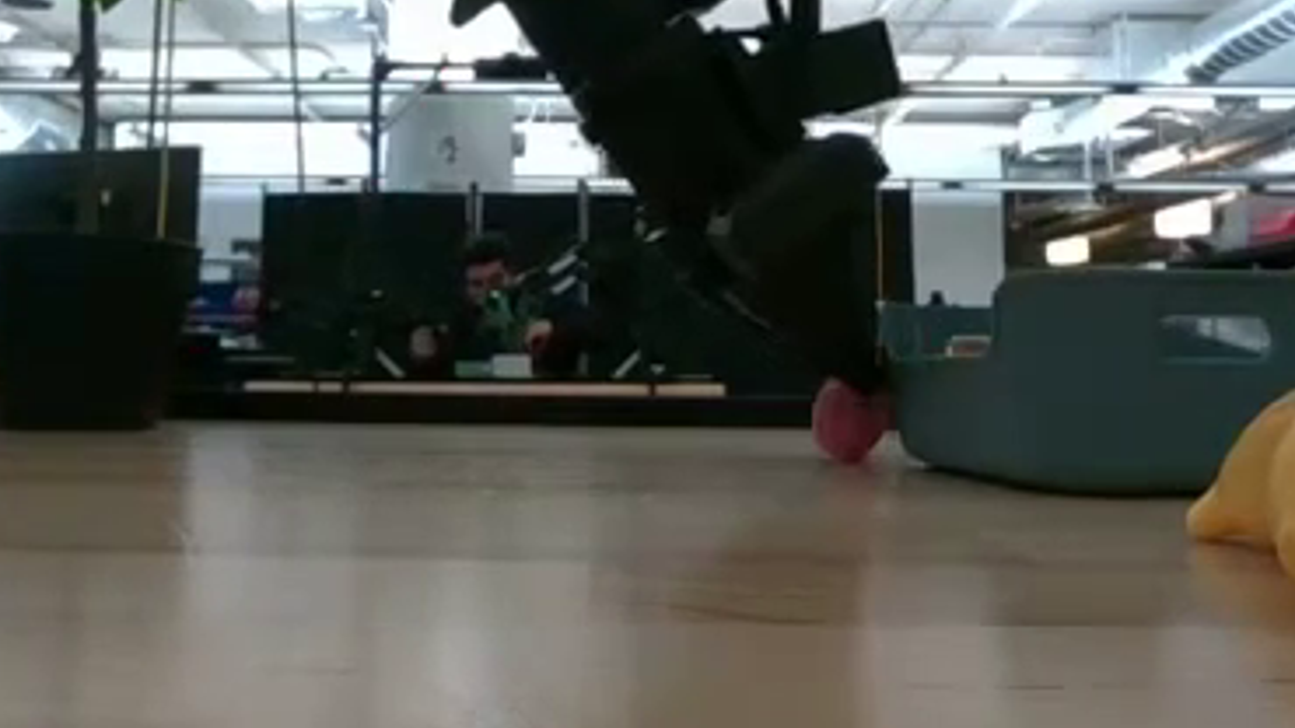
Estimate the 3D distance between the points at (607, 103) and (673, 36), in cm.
3.4
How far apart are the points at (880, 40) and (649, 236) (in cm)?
13.0
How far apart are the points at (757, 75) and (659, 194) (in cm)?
5.6
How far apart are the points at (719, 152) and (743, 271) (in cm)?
7.3
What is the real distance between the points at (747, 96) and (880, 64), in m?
0.05
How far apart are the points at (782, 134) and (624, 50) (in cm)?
6.5
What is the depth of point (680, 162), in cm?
41.4
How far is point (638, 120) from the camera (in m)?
0.41
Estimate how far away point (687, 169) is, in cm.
41.4
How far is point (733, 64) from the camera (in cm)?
41.6
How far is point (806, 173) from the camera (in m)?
0.35
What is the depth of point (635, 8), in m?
0.41
